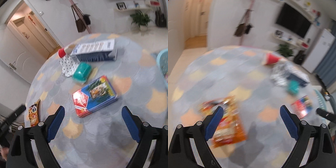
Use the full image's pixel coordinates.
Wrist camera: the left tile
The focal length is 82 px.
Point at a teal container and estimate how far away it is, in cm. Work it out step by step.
Position in the image: (82, 72)
Opposite edges: (77, 81), (87, 63)
Span in the image = √((87 − 77)² + (81 − 63)²) = 21 px
Actual span ≈ 5.3 cm
Distance = focal length × actual span / span in the image = 82 × 5.3 / 21 = 20.7 cm
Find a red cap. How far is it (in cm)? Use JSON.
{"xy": [62, 53], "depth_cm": 26.8}
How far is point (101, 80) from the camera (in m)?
0.175
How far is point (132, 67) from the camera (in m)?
0.177
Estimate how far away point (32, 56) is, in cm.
152.1
